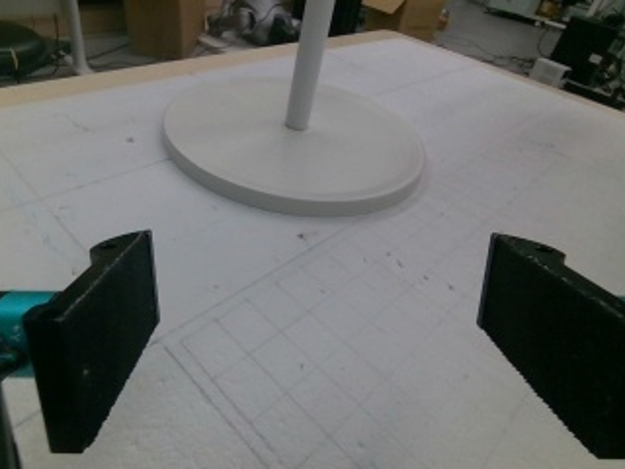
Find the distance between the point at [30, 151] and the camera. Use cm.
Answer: 27.1 centimeters
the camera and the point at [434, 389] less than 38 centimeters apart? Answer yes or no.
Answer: Yes
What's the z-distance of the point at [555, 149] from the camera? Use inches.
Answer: 17.1 inches
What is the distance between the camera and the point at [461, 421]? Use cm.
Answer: 18.0 centimeters
